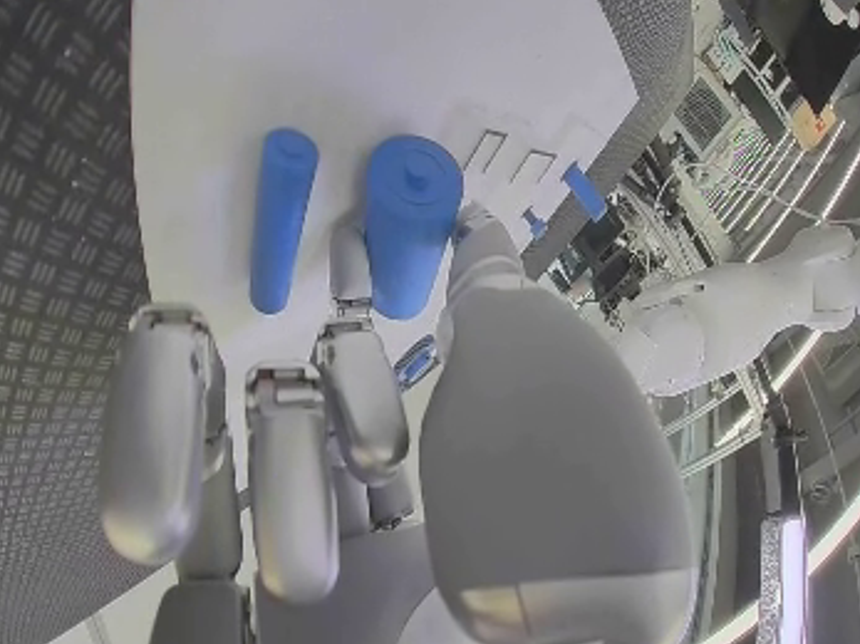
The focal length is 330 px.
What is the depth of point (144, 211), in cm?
6.7
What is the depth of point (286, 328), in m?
0.153
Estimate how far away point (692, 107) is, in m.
1.553
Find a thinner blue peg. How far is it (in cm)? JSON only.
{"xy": [278, 219], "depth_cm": 8.6}
